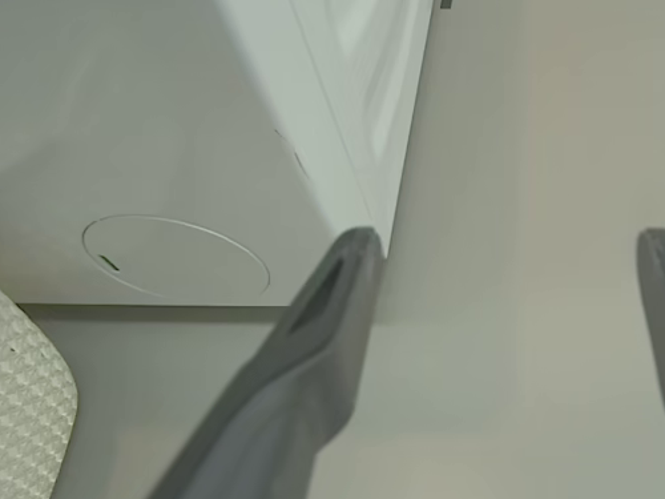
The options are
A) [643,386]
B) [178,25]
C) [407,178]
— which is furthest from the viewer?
[407,178]

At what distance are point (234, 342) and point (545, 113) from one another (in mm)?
346

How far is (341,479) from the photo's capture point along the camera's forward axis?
0.446 metres

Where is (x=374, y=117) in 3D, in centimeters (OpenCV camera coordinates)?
(3.1, -9.8, 48.4)

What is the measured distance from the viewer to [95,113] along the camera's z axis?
1.166ft

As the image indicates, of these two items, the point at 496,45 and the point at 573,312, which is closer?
the point at 573,312

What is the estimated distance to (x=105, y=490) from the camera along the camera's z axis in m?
0.488

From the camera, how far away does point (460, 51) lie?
2.227ft

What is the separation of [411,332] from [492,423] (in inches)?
3.78

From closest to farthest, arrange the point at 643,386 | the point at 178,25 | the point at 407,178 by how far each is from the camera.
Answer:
the point at 178,25 → the point at 643,386 → the point at 407,178

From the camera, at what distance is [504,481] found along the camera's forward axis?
0.413m

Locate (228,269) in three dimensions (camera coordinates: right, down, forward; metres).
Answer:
(-0.067, 0.013, 0.462)

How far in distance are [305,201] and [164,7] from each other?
0.133 metres

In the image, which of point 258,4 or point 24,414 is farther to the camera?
point 24,414

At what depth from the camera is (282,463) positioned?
79 millimetres

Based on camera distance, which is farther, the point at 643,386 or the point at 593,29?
the point at 593,29

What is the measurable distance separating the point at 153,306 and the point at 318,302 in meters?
0.491

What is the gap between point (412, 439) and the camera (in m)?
0.447

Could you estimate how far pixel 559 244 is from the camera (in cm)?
50.6

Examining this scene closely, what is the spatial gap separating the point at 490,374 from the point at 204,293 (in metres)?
0.212

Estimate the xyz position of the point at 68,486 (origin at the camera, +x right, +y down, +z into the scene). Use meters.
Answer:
(-0.176, 0.161, 0.494)

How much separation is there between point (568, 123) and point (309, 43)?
317 mm

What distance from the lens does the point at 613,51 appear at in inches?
24.46
